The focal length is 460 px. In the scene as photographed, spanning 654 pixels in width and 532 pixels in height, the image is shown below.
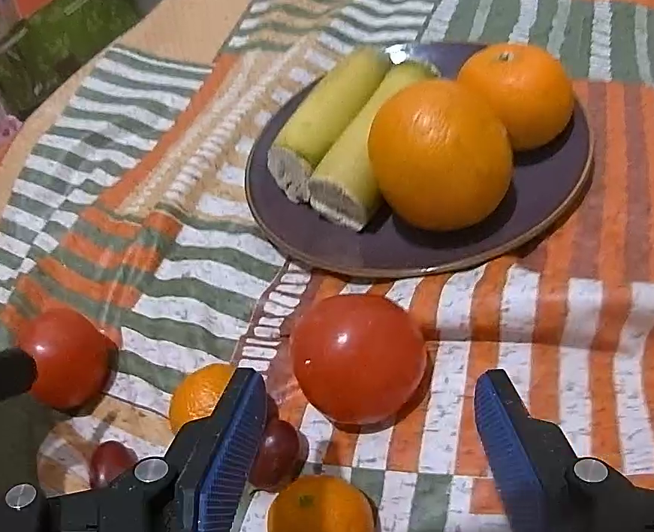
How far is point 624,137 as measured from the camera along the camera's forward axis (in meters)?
0.215

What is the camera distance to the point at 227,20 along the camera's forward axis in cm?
41.9

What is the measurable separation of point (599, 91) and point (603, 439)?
22.2 cm

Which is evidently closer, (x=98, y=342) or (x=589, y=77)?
(x=98, y=342)

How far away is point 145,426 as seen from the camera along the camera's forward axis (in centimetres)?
18.4

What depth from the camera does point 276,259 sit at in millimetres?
237

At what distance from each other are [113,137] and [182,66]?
99mm

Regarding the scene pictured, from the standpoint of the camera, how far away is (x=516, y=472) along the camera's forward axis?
8.0cm

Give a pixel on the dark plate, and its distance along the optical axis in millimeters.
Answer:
[562,214], 194 millimeters

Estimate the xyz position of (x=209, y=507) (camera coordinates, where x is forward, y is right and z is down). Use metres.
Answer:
(0.071, -0.021, 0.041)

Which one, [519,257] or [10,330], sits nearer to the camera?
[519,257]

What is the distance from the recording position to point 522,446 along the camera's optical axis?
81mm

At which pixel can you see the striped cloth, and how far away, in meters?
[644, 342], 0.147 meters

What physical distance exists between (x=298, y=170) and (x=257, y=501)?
0.521 feet

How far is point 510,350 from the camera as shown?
0.538 feet

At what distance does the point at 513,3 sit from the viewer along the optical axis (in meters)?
0.328

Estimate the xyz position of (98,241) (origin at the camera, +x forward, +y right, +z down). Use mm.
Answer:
(294, -158, -17)

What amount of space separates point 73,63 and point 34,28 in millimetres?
322
